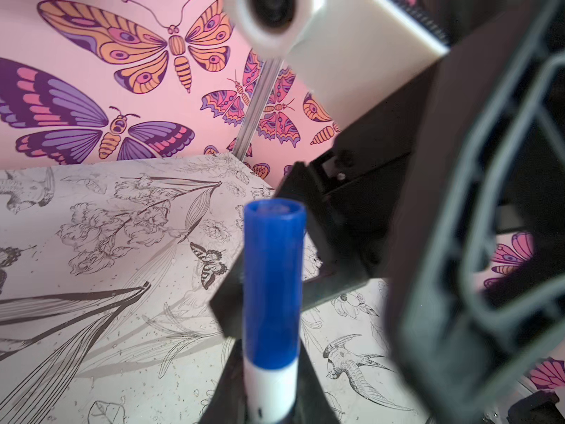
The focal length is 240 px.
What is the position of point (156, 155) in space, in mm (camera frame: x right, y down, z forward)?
(-309, -128, 560)

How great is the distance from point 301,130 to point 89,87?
0.50 meters

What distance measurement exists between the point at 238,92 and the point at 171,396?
0.64m

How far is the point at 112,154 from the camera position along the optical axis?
472 mm

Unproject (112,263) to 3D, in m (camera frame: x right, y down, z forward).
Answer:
(-0.236, 0.066, 0.317)

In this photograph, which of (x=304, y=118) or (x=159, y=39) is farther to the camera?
(x=304, y=118)

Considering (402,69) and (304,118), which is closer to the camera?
(402,69)

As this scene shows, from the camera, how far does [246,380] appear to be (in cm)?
6.1

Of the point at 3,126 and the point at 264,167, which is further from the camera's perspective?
the point at 264,167

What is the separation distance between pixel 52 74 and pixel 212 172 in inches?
13.68

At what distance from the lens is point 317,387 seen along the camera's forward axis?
6.4 centimetres

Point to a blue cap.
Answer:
(272, 286)

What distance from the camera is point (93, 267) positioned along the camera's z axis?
30.0cm

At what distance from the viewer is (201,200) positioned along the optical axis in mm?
515

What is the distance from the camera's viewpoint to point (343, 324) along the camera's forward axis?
1.466ft

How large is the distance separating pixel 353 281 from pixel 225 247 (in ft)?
1.17

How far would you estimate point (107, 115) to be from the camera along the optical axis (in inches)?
16.68

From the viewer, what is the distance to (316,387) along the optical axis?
0.210ft
